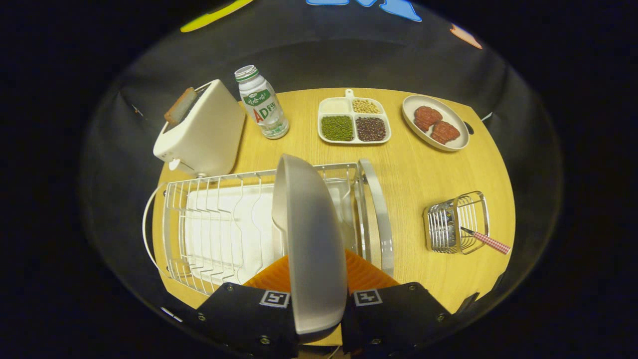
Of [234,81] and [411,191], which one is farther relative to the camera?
[234,81]

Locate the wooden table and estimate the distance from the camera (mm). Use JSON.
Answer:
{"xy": [418, 174], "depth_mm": 291}

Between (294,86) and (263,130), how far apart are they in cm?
27.6

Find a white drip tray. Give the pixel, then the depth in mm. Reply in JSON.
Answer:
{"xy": [224, 235], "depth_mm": 265}

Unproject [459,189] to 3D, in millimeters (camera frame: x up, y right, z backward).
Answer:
(-9, 298, -268)

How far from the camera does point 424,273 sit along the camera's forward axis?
224 mm

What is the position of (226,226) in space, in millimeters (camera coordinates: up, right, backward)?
(-90, -190, -271)

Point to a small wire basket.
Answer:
(456, 221)

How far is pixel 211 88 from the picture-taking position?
0.207 metres

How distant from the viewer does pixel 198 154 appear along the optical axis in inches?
8.28

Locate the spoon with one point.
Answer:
(491, 242)

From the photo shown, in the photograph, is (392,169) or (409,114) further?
(409,114)

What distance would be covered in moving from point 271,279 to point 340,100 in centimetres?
42.4

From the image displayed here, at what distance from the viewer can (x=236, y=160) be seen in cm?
33.6

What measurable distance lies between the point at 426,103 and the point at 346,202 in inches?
15.81

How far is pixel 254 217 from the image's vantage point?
272 mm

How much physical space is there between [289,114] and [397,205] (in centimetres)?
34.5

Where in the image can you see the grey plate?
[308, 235]

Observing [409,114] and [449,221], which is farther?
[409,114]

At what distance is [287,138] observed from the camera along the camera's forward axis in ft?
1.129

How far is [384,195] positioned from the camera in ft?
0.937

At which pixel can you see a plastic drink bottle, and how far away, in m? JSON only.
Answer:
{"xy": [261, 104], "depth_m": 0.232}

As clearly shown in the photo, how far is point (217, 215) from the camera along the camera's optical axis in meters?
0.279
